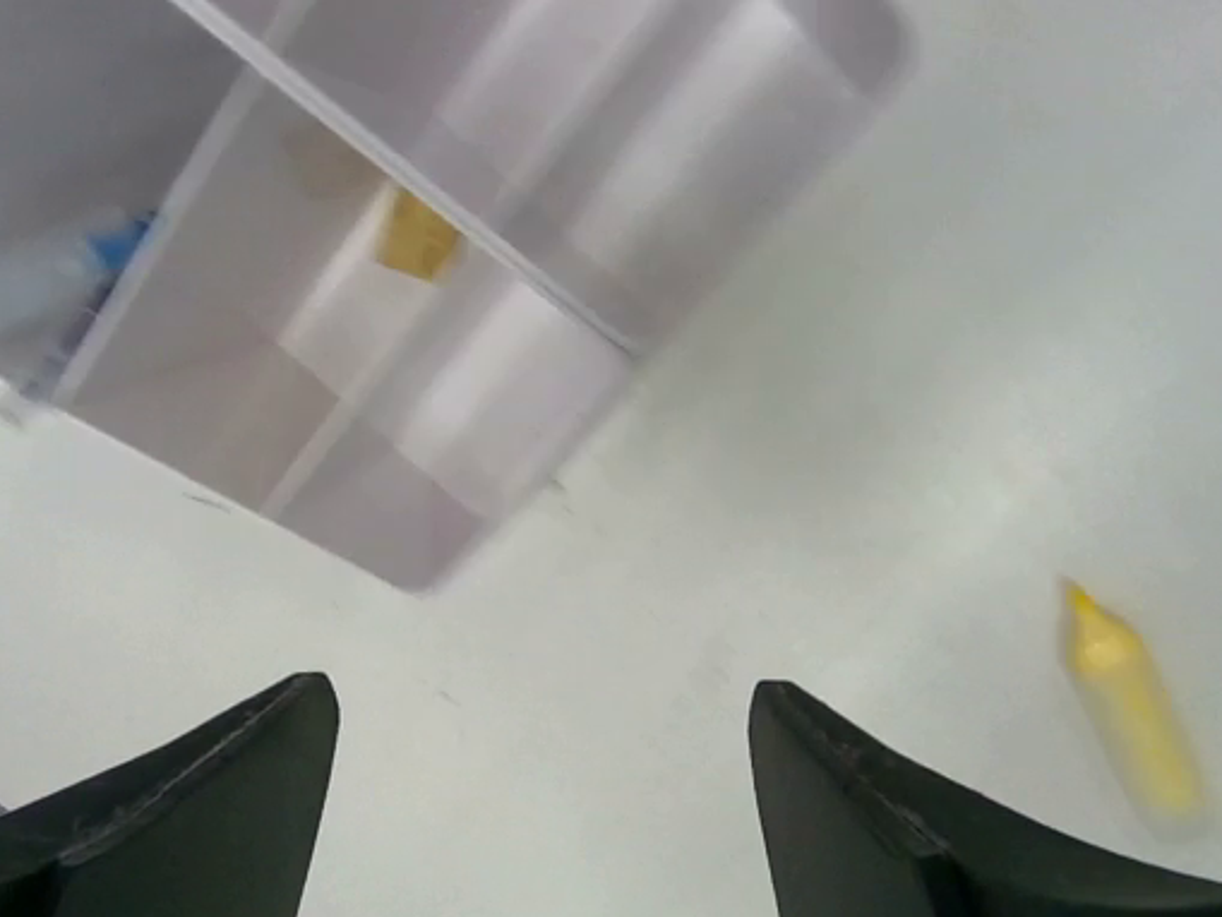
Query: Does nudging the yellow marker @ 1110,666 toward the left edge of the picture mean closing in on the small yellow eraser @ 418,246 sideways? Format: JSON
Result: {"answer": "yes"}
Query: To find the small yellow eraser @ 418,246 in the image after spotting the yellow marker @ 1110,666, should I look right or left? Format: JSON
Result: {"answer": "left"}
